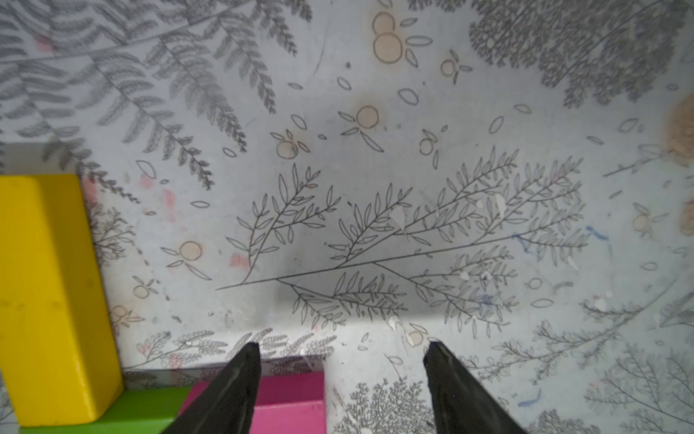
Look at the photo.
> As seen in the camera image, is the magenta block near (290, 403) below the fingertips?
yes
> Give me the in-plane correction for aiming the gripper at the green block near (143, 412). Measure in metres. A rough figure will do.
left by 0.08 m / down by 0.02 m
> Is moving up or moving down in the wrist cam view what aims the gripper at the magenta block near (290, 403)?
down
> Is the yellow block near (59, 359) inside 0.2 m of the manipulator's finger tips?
yes
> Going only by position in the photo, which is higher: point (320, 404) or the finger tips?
the finger tips
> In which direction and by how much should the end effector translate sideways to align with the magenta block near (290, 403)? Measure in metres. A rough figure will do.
left by 0.02 m
